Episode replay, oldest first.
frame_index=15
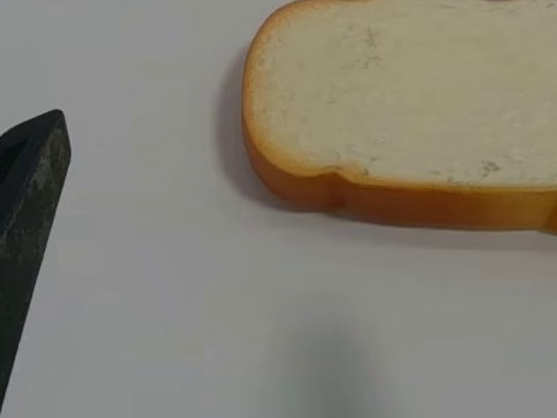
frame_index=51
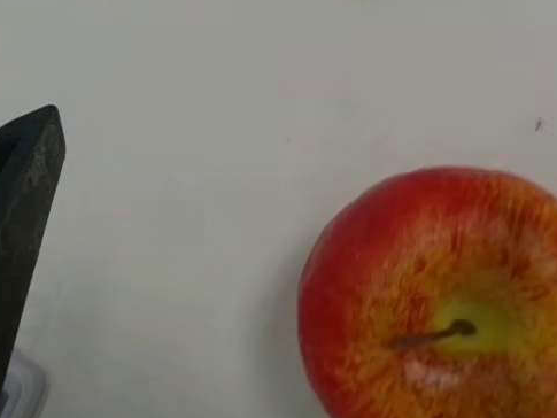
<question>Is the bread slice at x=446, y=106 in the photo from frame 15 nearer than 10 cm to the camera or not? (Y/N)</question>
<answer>N</answer>
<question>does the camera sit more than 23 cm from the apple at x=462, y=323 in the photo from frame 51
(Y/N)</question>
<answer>N</answer>
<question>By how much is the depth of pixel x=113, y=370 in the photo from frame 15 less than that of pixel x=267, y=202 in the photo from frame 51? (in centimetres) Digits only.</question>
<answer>5.1</answer>
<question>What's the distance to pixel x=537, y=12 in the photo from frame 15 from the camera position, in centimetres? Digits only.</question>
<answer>27.1</answer>
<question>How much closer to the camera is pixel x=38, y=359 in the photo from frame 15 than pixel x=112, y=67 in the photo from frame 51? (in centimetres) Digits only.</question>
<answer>6.6</answer>
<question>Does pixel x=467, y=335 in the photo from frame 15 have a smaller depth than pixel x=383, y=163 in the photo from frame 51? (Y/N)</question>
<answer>Y</answer>
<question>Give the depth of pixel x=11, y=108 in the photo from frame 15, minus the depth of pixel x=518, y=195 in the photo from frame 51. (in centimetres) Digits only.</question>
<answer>9.7</answer>
